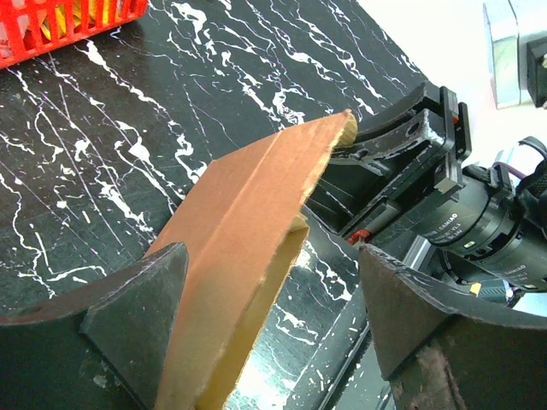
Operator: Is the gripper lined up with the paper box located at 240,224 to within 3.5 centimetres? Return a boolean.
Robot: True
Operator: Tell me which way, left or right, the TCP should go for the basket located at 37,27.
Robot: Left
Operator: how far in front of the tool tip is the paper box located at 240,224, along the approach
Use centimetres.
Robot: 2 centimetres
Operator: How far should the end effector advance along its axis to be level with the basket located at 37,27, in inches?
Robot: 8 inches
